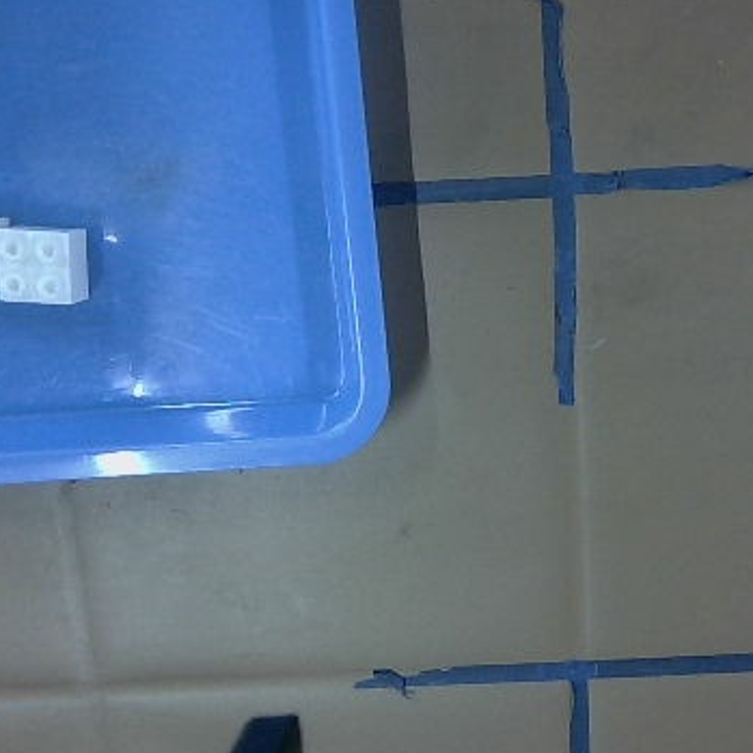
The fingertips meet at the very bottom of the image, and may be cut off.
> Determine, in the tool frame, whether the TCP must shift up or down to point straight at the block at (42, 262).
In the end effector's frame, the vertical direction toward the block at (42, 262) is up.
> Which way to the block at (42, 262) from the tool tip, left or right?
Left, I think.
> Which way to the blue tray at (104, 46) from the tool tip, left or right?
Left, I think.
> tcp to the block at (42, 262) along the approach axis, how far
About 28.8 cm, forward only.
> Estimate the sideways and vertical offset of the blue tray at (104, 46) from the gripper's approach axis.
The gripper should go 19.8 cm left and 16.8 cm up.
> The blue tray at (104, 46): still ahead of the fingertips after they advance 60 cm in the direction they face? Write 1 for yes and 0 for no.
0
